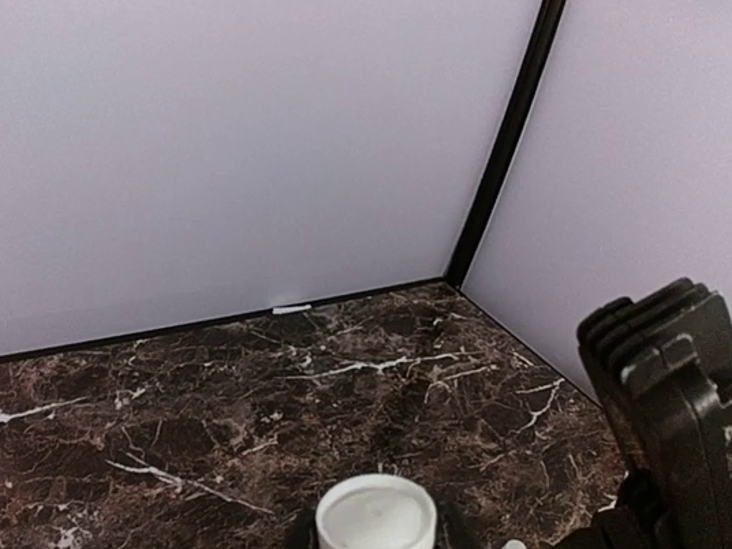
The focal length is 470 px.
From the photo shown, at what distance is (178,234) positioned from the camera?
0.544m

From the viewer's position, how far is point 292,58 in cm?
50.9

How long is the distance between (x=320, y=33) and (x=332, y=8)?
0.034 metres

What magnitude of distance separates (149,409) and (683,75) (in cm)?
83.8

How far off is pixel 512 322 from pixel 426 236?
23.9 centimetres

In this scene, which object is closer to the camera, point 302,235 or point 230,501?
point 230,501

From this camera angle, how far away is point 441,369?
0.650m

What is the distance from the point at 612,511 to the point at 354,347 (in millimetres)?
535

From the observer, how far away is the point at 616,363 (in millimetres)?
75

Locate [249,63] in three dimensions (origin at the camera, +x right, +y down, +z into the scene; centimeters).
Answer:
(-13.2, -23.8, 48.2)

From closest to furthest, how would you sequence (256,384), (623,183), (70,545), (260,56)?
(70,545) < (260,56) < (256,384) < (623,183)

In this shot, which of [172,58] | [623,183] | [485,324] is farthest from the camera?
[485,324]

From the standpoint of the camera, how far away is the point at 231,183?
0.554 metres

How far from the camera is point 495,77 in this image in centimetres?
72.8

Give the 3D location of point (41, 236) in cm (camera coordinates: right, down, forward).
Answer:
(-35.7, -4.1, 43.0)

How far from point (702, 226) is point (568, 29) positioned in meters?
0.399

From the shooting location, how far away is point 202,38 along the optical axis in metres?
0.434

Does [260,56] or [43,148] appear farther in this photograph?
[260,56]

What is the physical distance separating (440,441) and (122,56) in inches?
21.67

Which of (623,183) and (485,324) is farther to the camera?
(485,324)

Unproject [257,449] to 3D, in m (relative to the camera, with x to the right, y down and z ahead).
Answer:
(-0.112, 0.181, 0.453)

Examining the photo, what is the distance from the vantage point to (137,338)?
540 mm

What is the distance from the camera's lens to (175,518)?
359 millimetres
